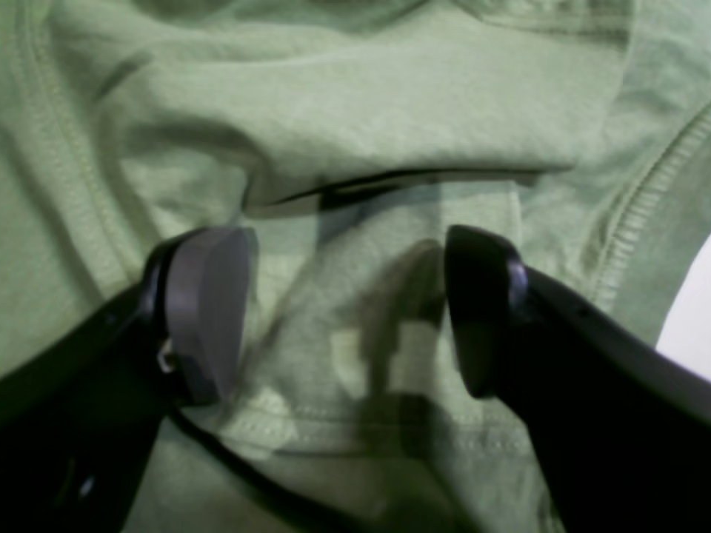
In this photo, does pixel <178, 311> lie less than 0.15 m from the point the shot was taken from? Reply YES or NO.
=> YES
If I drew a straight line from pixel <199, 269> to pixel <515, 316>, how long would it be? Tell me briefly.
=> The Euclidean distance from pixel <199, 269> to pixel <515, 316> measures 0.061 m.
What depth does the camera see pixel <515, 316> at? Tell me briefly.
=> The range from the camera to pixel <515, 316> is 0.079 m.
Please report the distance between the lens and pixel <635, 353>. Tell me briefly.
=> Looking through the camera, pixel <635, 353> is about 0.064 m away.
